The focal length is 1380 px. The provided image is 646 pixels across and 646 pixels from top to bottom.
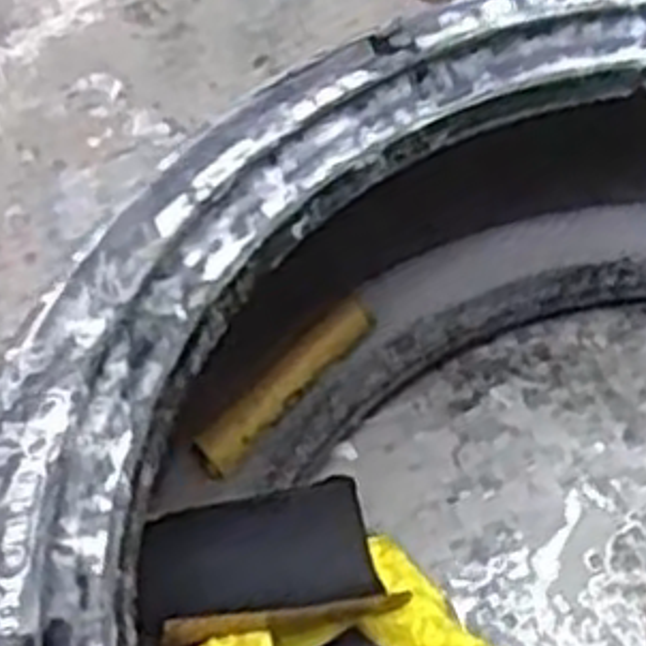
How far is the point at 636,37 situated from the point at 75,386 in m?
0.344

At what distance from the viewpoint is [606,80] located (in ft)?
2.387

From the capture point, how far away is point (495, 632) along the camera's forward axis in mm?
794

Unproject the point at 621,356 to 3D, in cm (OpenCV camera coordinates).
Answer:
(19.7, 2.2, 89.6)

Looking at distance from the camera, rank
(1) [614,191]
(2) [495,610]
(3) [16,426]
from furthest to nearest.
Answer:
(1) [614,191]
(2) [495,610]
(3) [16,426]

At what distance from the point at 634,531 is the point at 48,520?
0.378m

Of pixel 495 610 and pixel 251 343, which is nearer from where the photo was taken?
pixel 495 610

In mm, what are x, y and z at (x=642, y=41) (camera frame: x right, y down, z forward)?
(172, -152, 722)

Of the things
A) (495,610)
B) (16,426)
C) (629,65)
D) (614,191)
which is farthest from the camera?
(614,191)

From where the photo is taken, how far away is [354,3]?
1135mm

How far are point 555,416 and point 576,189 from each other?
151mm

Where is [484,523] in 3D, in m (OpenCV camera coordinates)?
(0.099, 0.122, 0.841)

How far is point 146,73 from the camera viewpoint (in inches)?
43.70

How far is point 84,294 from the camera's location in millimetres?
659

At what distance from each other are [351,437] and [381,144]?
0.752 feet

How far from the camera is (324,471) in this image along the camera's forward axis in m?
0.853

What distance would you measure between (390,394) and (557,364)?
11.3 cm

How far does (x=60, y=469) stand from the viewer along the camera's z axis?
0.610m

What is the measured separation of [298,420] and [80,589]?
295 mm

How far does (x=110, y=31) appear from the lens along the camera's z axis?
1.146 m

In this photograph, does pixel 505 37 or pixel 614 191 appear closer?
pixel 505 37

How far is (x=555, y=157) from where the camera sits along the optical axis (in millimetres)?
869

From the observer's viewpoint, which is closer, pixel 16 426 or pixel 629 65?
pixel 16 426
